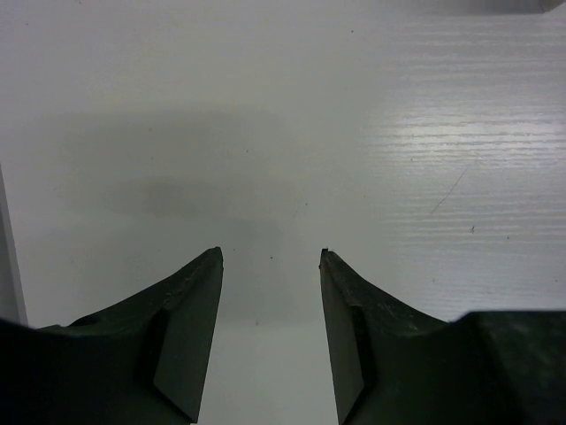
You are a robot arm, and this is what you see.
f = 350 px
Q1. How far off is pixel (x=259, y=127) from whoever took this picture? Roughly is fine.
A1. 203 millimeters.

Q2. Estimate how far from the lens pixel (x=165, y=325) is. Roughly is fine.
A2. 81 millimeters.

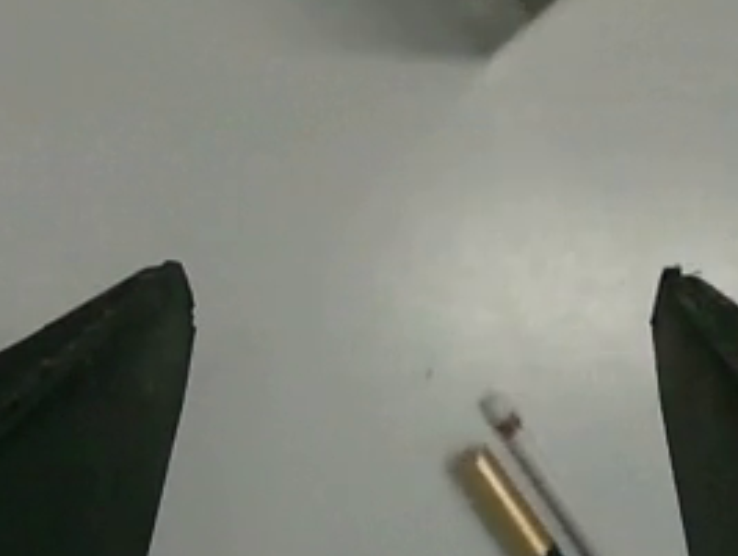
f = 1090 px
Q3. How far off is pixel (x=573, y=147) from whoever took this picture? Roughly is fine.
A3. 387 millimeters.

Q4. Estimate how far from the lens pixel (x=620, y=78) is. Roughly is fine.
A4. 391 millimeters.

